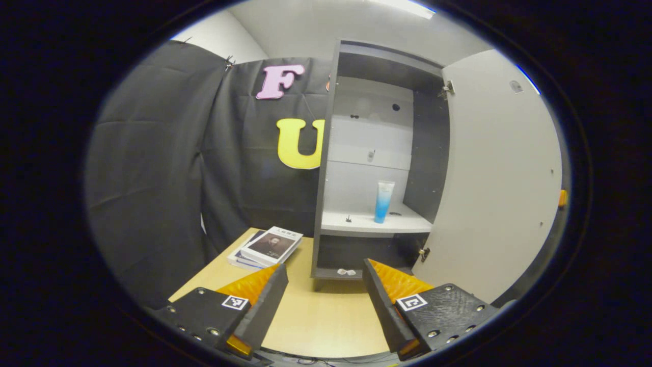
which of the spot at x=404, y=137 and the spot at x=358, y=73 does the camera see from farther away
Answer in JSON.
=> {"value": "spot at x=404, y=137"}
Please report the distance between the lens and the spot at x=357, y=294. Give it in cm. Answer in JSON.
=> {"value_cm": 49.6}
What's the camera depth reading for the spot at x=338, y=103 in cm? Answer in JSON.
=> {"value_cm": 64.7}
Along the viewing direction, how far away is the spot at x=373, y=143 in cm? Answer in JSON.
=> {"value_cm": 67.5}
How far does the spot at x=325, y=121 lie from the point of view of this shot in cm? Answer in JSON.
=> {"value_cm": 36.2}
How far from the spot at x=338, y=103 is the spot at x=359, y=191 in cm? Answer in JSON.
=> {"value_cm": 47.0}
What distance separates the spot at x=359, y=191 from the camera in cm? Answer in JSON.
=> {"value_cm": 71.8}
